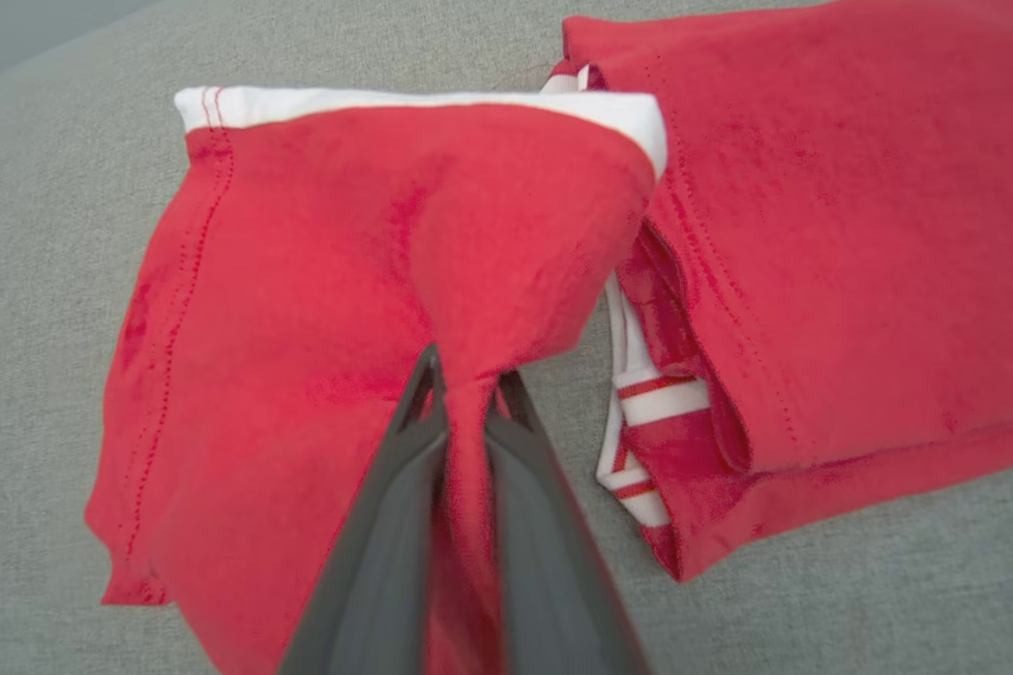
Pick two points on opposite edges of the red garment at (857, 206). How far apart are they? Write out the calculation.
True span ≈ 14.7 cm
Edge pixels: (836, 2), (889, 498)
Span in the image = √((889 − 836)² + (498 − 2)²) = 499 px
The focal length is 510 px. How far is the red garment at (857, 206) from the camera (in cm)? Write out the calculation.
Depth = focal length × true span ÷ span in the image = 510 × 14.7 ÷ 499 = 15.0 cm
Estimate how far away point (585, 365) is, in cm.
16.7
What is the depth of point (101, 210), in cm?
24.9
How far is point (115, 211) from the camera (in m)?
0.24
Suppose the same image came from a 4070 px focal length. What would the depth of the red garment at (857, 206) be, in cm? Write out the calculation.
Depth = focal length × true span ÷ span in the image = 4070 × 14.7 ÷ 499 = 119.9 cm
